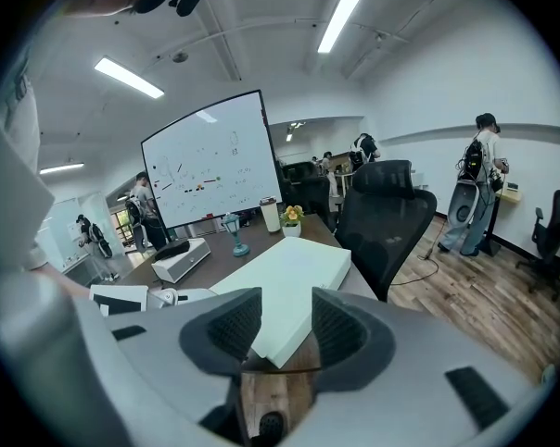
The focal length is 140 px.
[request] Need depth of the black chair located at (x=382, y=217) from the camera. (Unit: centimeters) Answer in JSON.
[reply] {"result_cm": 56.6}
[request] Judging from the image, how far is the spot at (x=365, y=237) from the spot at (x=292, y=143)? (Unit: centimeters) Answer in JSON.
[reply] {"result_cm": 414.1}
